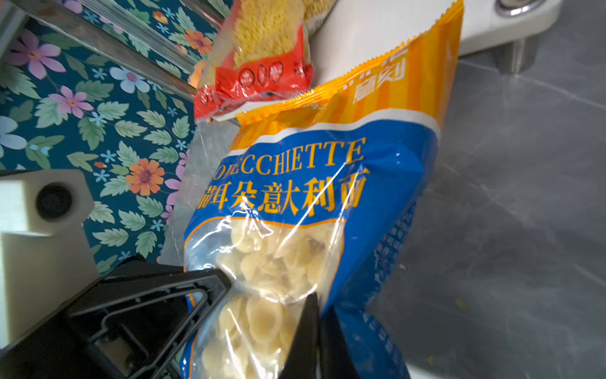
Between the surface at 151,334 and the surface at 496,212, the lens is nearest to the surface at 151,334.
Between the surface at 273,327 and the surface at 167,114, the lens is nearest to the surface at 273,327.
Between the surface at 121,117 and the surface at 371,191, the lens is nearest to the surface at 371,191.
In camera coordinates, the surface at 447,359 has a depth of 17cm.
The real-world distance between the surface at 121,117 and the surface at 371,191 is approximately 79cm.
